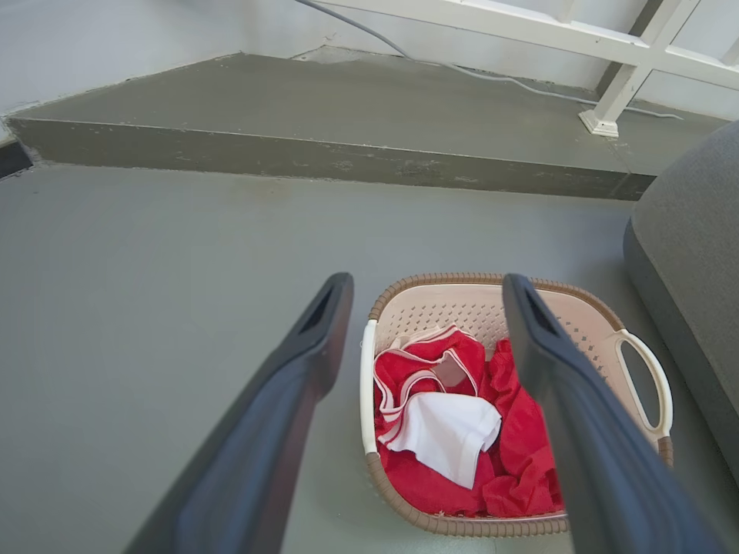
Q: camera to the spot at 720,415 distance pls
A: About 15.9 inches
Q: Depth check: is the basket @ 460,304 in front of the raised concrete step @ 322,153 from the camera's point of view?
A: Yes
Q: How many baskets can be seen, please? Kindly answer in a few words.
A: One basket
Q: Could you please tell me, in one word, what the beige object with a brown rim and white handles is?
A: Basket
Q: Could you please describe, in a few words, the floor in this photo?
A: A smooth grey floor
